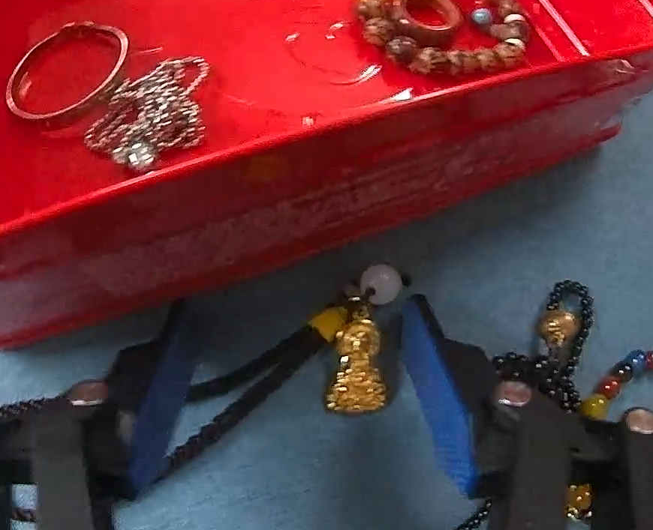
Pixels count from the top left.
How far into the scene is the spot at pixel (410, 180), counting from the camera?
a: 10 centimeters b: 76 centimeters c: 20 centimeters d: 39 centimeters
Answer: a
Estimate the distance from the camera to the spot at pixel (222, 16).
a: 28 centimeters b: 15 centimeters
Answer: b
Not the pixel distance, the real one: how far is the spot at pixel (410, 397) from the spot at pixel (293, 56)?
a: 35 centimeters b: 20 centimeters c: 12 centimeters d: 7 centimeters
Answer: c
